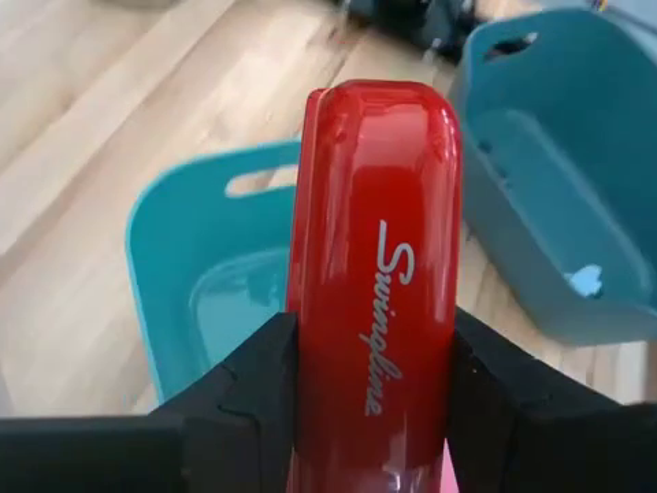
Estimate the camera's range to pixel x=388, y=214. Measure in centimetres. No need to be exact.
~8 centimetres

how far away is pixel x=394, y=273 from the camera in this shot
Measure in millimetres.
~78 millimetres

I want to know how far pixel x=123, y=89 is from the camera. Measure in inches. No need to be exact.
~16 inches

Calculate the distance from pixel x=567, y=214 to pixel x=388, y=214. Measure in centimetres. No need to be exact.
~43 centimetres

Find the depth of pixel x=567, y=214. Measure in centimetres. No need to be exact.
~44 centimetres

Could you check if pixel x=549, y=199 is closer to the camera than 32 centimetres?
No

